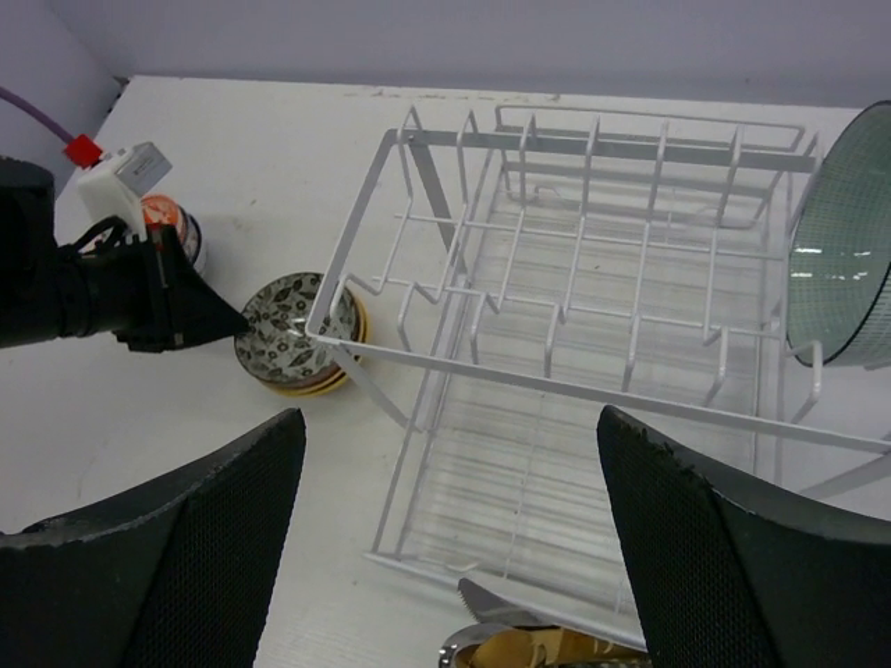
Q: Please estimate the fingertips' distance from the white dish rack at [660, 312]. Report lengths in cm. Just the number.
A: 43.3
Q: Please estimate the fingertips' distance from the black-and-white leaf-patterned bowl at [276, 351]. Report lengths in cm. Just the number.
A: 38.8
